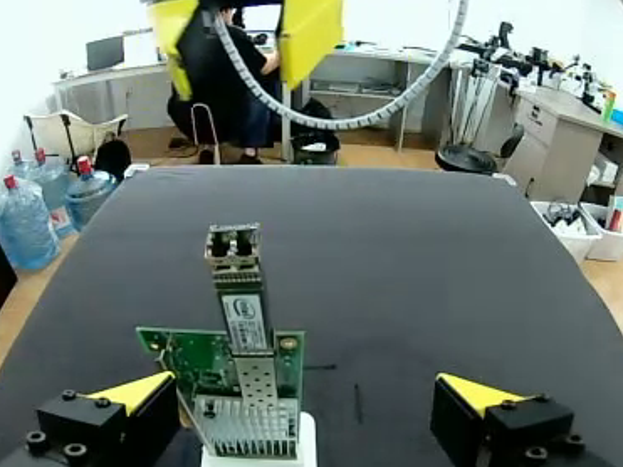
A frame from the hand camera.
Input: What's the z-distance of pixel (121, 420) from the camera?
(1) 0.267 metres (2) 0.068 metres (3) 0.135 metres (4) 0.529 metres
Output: (2) 0.068 metres
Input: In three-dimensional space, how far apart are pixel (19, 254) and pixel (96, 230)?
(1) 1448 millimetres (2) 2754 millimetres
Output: (1) 1448 millimetres
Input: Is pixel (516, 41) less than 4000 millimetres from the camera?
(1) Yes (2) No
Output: (1) Yes
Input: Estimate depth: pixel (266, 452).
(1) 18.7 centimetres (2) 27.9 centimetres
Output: (1) 18.7 centimetres
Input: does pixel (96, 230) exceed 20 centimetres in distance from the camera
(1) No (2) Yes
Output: (2) Yes
